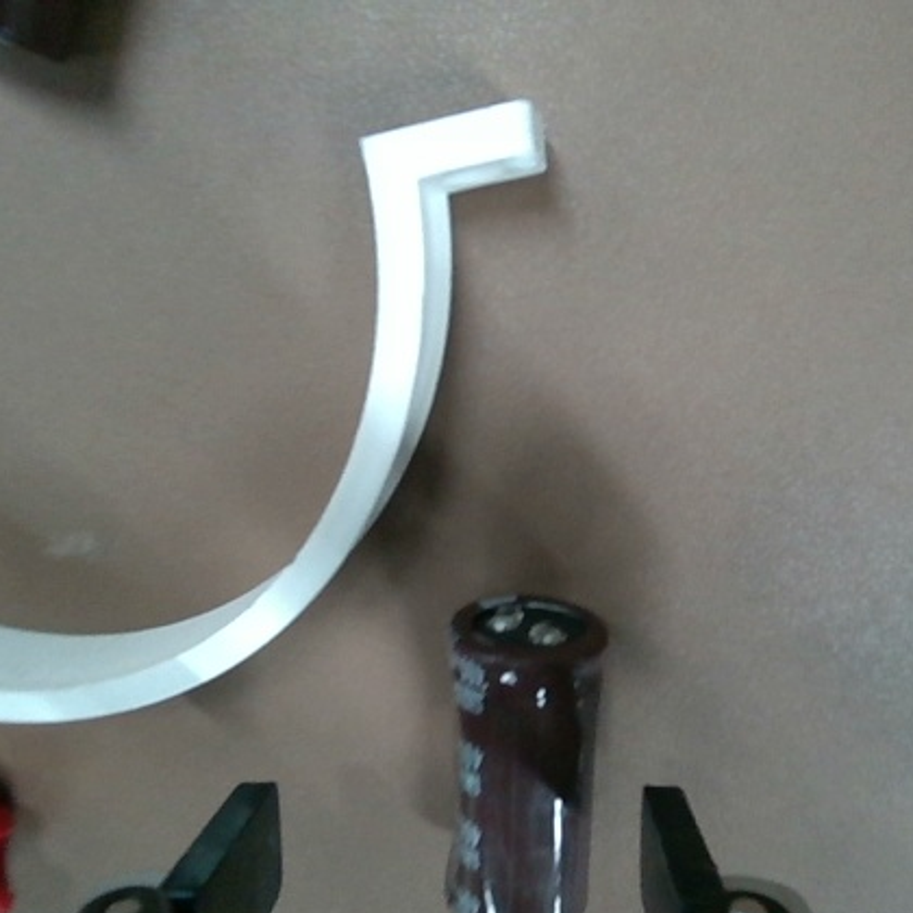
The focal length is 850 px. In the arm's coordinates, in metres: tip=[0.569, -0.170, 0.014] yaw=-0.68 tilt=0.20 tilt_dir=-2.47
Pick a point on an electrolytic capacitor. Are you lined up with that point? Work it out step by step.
Electrolytic capacitor: at (524, 766)
Going straight down, the gripper lands at: (458, 849)
Error right in the image ≈ 0.014 m
Error up in the image ≈ 0.024 m
Image right, in the arm's axes = (cos(yaw), sin(yaw)) = (cos(-0.68), sin(-0.68)) = (0.778, -0.629)
Image up, in the arm's axes = (-sin(yaw), cos(yaw)) = (0.629, 0.778)
Move = error right * image right + error up * image up = 0.014 * (0.778, -0.629) + 0.024 * (0.629, 0.778) = (0.026, 0.010) m
Goal = tip + move = (0.569, -0.170) + (0.026, 0.010) = (0.595, -0.160) m
Distance to move = sqrt(0.026^2 + 0.010^2) = 0.028 m
Lined up (within 0.02 m)? 0.028 >= 0.02, so no
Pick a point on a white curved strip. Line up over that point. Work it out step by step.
White curved strip: at (355, 481)
Going straight down, the gripper lands at: (458, 849)
Error right in the image ≈ -0.013 m
Error up in the image ≈ 0.075 m
Image right, in the arm's axes = (cos(yaw), sin(yaw)) = (cos(-0.68), sin(-0.68)) = (0.778, -0.629)
Image up, in the arm's axes = (-sin(yaw), cos(yaw)) = (0.629, 0.778)
Move = error right * image right + error up * image up = -0.013 * (0.778, -0.629) + 0.075 * (0.629, 0.778) = (0.037, 0.067) m
Goal = tip + move = (0.569, -0.170) + (0.037, 0.067) = (0.606, -0.103) m
Distance to move = sqrt(0.037^2 + 0.067^2) = 0.077 m
Lined up before moving (within 0.02 m)? 0.077 >= 0.02, so no
